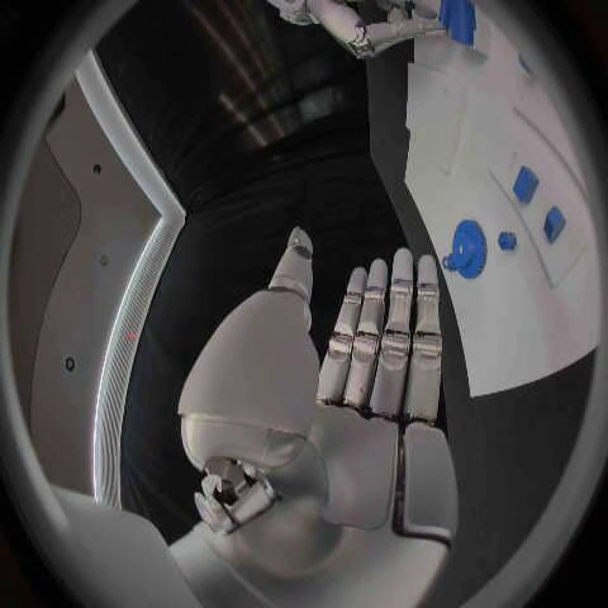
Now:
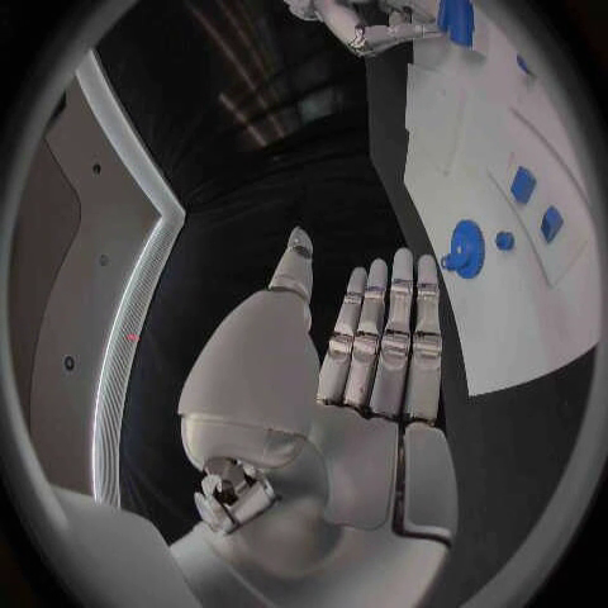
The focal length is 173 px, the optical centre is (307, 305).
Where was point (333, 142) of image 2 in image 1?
[333, 142]
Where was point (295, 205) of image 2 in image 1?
[295, 205]
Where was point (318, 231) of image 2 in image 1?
[318, 231]
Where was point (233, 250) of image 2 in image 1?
[233, 250]
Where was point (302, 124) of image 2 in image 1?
[302, 124]
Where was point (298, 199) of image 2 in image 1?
[298, 199]
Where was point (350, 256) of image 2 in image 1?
[350, 256]
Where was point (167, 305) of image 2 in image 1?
[168, 306]
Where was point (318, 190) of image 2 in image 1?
[318, 190]
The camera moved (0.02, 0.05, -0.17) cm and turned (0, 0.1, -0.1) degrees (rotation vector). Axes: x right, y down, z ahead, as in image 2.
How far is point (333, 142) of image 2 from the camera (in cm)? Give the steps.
In image 1: (333, 142)
Lens distortion: too large to triangulate
Estimated depth ≈ 96.6 cm
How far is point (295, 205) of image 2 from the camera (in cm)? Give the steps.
In image 1: (295, 205)
Lens distortion: too large to triangulate
Estimated depth ≈ 102.1 cm
